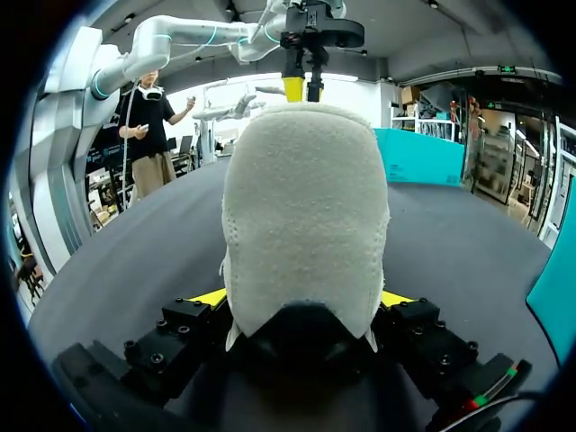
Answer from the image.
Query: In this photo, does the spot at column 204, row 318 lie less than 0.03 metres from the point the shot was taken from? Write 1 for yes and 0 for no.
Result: 0
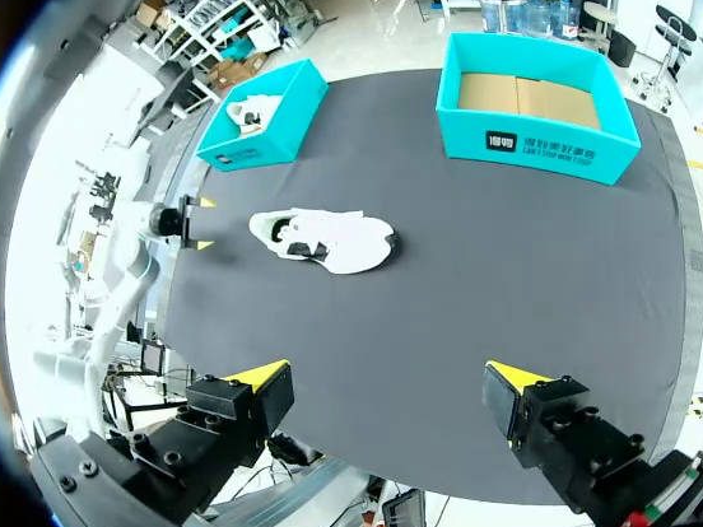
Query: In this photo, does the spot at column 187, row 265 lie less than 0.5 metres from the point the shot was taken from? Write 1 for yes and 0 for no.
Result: 0
